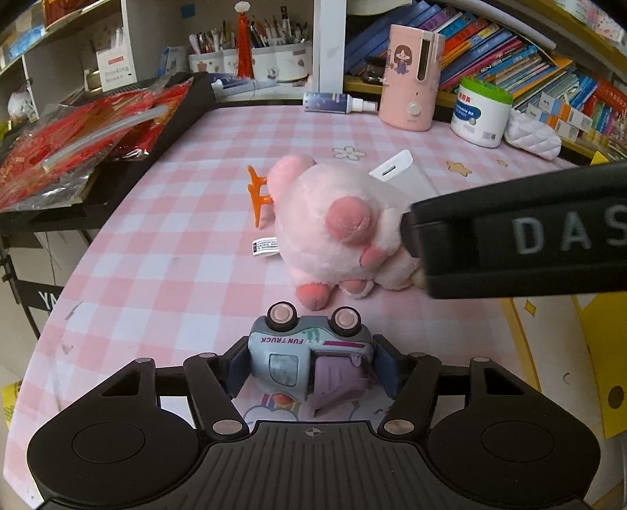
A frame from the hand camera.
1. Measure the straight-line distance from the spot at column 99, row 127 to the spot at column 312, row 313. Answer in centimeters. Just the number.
37.5
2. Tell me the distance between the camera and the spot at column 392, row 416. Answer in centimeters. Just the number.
6.4
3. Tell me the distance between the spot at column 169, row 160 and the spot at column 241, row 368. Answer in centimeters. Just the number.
30.6
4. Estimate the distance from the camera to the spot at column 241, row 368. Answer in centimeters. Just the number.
11.5
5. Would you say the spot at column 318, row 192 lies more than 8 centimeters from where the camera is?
yes
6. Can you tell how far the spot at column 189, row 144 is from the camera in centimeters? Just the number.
34.2
